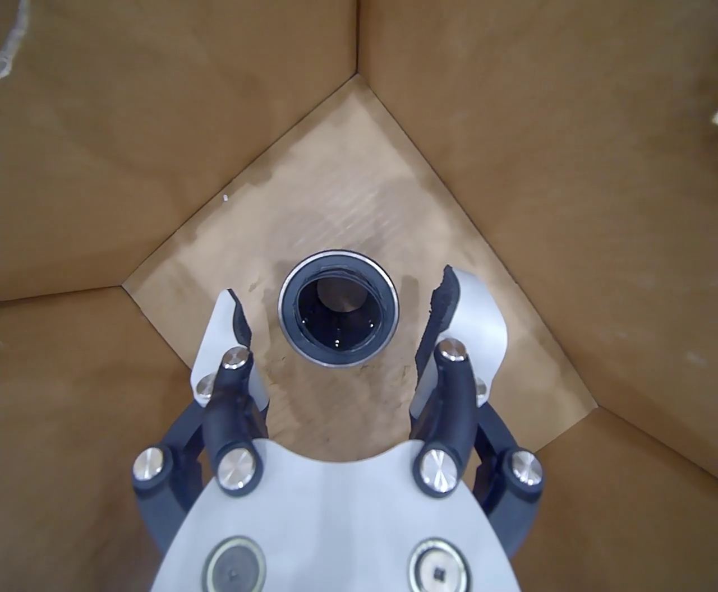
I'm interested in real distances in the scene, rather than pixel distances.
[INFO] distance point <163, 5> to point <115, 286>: 17.6cm.
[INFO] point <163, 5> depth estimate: 6.6cm.
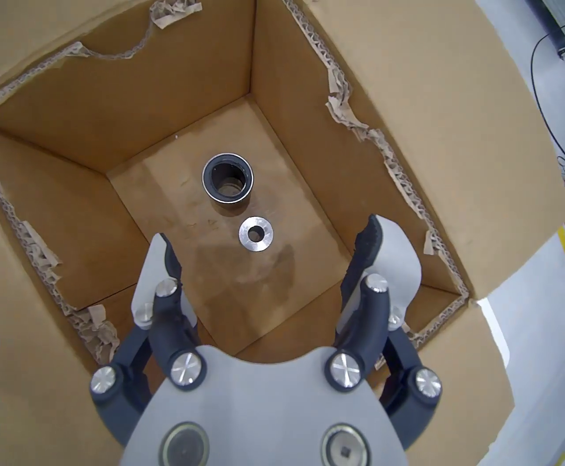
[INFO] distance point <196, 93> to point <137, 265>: 19.0cm.
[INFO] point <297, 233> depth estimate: 28.5cm.
